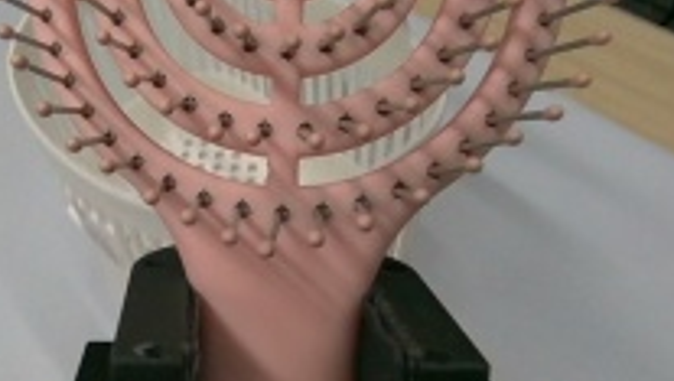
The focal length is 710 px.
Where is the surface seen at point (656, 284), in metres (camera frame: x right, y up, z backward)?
(0.121, -0.038, -0.300)

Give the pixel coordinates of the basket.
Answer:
(86, 170)

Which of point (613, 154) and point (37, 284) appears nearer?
point (37, 284)

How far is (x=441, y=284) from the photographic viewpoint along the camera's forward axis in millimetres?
301

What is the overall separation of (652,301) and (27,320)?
25.3 cm

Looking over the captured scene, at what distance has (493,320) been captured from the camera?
0.948 ft

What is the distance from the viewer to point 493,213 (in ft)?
1.063

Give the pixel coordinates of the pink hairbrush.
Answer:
(291, 105)

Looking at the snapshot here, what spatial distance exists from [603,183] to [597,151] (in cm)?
2.0

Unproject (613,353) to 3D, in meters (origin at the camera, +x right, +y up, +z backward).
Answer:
(0.100, -0.061, -0.280)

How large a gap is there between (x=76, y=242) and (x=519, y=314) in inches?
7.64

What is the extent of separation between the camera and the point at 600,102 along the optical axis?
1.308ft

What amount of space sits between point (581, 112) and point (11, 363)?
0.285m

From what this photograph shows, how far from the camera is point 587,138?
353mm

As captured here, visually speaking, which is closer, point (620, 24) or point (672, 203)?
point (672, 203)

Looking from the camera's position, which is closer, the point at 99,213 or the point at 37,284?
the point at 99,213

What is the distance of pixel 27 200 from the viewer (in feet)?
1.096

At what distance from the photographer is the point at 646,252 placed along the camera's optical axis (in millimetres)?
311

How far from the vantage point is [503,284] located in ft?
0.986
